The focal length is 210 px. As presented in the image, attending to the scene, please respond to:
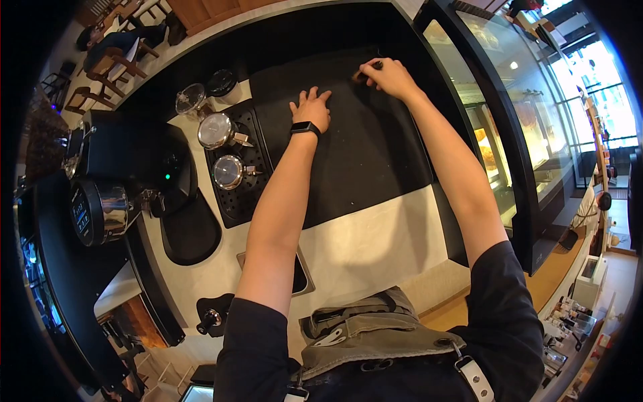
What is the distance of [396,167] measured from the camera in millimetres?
518

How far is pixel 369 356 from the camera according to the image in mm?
180

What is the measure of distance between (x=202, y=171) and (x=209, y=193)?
0.068 meters

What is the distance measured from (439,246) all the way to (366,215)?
0.250m

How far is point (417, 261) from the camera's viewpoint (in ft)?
1.754

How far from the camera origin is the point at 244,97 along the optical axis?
486mm

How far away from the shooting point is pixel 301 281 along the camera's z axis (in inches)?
20.06

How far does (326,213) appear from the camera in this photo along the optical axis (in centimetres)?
51.4

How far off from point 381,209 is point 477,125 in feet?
1.344

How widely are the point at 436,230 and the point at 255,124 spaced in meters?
0.581

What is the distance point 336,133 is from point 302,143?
173 millimetres

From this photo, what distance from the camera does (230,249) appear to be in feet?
1.630

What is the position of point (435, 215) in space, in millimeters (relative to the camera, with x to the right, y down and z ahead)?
(301, 36, 534)

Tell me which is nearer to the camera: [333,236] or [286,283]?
[286,283]

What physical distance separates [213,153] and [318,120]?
31.7cm

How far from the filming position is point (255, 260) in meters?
0.262

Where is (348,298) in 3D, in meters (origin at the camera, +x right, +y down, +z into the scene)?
(0.050, 0.264, 0.523)

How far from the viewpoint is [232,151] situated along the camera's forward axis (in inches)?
19.82

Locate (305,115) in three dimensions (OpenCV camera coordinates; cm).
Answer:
(-5.2, -18.8, 41.6)
